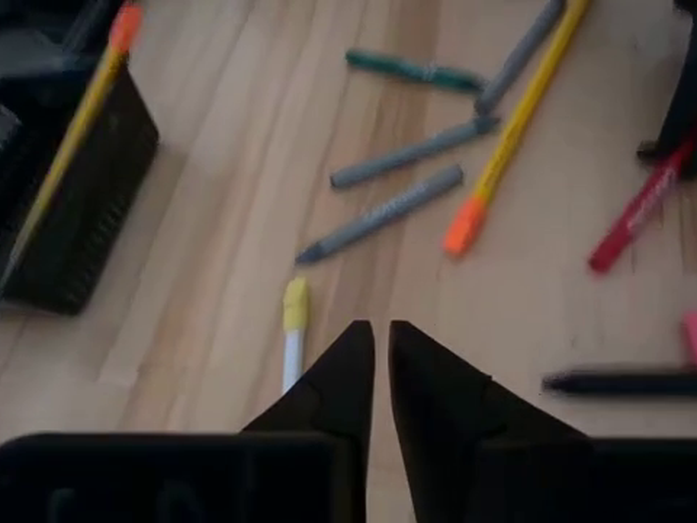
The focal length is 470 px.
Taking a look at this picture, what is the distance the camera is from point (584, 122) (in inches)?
8.50

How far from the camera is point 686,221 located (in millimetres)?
182

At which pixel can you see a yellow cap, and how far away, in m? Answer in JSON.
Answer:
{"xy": [296, 304], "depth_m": 0.205}

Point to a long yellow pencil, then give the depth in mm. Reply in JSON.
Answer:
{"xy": [523, 108], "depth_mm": 223}

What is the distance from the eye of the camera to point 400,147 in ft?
0.79

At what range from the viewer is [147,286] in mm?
247

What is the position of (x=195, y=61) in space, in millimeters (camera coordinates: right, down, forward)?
(-109, -142, 334)

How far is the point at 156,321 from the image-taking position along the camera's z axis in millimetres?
235

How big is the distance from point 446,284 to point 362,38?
178 millimetres

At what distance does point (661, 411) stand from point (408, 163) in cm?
14.7

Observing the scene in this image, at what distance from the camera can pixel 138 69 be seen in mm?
353

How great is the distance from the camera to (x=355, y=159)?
0.809ft

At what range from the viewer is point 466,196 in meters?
0.22

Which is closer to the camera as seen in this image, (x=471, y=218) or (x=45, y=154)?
(x=471, y=218)

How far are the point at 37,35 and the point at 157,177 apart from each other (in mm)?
2884

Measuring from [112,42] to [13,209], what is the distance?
133mm

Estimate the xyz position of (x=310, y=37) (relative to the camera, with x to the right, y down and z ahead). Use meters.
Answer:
(-0.025, -0.147, 0.308)

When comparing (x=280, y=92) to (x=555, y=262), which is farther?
(x=280, y=92)
